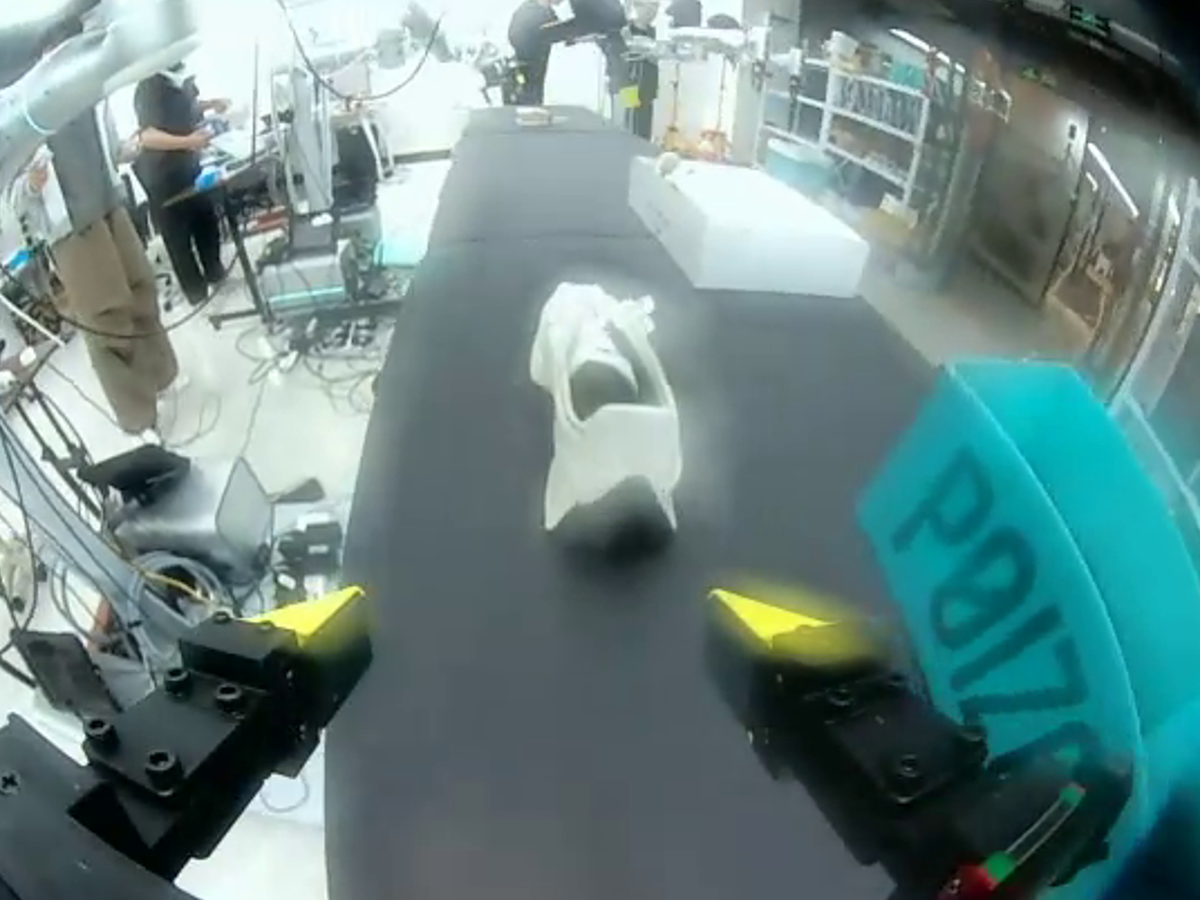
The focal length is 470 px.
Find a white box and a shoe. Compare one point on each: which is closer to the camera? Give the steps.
White box: pixel (733, 229), depth ≈ 54.1 cm
Shoe: pixel (614, 475), depth ≈ 28.6 cm
Depths: 28.6 < 54.1
Closer: shoe
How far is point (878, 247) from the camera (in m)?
2.494
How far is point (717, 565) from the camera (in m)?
0.305
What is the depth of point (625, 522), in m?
0.334
